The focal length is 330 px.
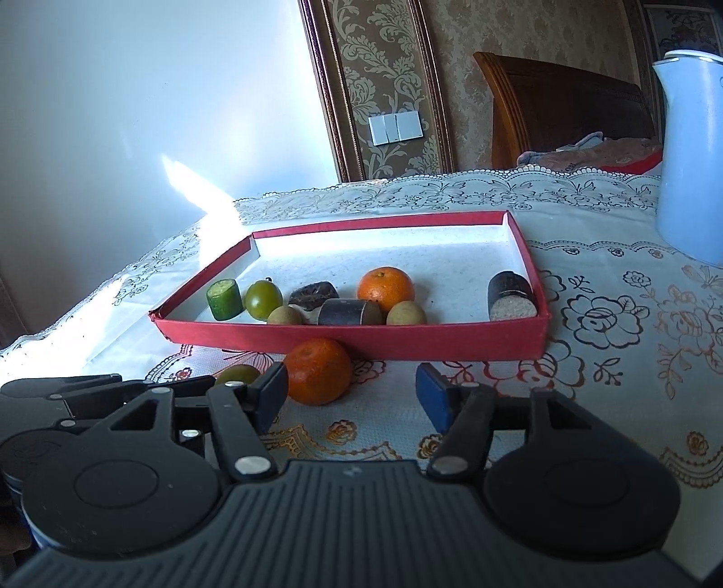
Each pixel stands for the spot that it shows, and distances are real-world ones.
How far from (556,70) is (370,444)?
1.690 metres

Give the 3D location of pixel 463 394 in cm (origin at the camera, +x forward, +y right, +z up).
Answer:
(9.3, 3.4, -3.2)

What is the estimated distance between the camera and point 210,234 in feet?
1.992

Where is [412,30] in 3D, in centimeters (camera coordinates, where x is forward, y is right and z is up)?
(83.4, 19.5, 81.2)

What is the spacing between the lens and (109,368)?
0.267 metres

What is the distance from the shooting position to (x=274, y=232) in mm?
410

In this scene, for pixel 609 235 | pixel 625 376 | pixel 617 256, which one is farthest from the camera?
pixel 609 235

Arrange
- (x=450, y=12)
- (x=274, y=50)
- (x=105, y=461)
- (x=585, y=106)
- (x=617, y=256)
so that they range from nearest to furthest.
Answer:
(x=105, y=461), (x=617, y=256), (x=274, y=50), (x=450, y=12), (x=585, y=106)

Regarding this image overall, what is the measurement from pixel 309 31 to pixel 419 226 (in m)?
0.767

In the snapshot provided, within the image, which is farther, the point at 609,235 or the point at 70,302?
the point at 70,302

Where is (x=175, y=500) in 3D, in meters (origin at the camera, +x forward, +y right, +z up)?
(0.042, -0.029, -0.036)

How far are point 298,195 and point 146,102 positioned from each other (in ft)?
1.853

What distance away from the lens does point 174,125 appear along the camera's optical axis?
0.780 metres

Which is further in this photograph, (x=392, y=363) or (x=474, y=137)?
(x=474, y=137)

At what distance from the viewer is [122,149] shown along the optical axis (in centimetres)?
74.5

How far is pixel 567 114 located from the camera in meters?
1.111

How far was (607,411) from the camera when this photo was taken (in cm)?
13.4

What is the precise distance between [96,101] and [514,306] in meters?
1.106

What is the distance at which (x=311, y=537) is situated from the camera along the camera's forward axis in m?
0.039

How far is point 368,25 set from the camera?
2.577 ft

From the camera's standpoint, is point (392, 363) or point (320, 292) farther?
point (320, 292)

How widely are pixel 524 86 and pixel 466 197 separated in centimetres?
95.3

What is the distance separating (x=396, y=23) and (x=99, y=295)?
3.524ft
